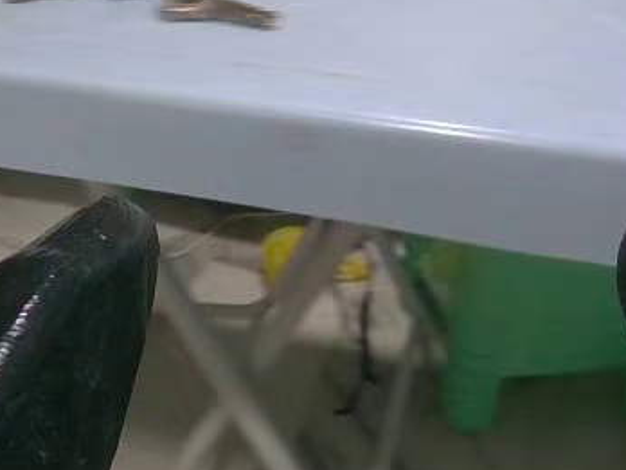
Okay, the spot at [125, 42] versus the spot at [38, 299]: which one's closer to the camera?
It's the spot at [38, 299].
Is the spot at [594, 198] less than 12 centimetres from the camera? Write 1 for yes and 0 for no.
0
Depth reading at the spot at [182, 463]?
About 76.0 centimetres from the camera.
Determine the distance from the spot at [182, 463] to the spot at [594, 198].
Somewhere around 62.5 centimetres.
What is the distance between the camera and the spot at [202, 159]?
The camera is 26.7 centimetres from the spot at [202, 159].
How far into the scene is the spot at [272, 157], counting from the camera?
Roughly 25.9 centimetres.
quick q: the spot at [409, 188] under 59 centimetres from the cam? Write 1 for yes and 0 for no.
1
